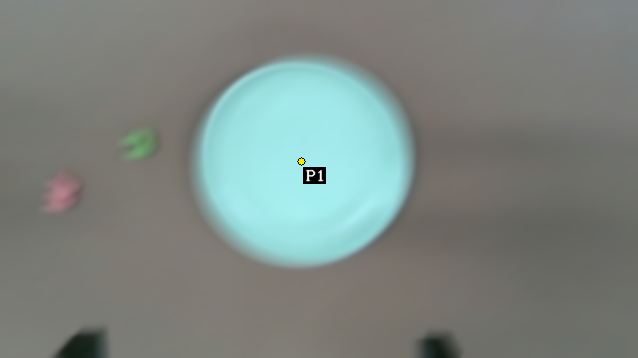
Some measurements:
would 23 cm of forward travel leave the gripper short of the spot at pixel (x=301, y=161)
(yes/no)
Yes

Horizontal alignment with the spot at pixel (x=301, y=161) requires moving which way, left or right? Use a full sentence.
The spot at pixel (x=301, y=161) is positioned to the gripper's right.

